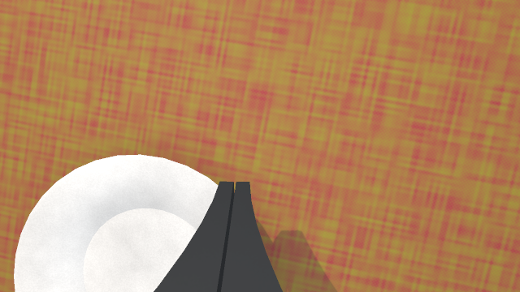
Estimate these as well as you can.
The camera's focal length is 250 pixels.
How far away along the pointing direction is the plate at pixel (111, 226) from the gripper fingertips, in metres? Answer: Roughly 0.023 m
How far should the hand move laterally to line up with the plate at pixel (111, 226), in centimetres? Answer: Left 8.1 cm
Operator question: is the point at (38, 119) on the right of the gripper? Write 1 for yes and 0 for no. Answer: 0
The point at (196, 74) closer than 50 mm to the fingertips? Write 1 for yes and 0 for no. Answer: 0
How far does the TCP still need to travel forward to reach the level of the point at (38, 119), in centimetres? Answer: Roughly 6.3 cm
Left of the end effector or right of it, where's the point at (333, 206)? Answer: Right
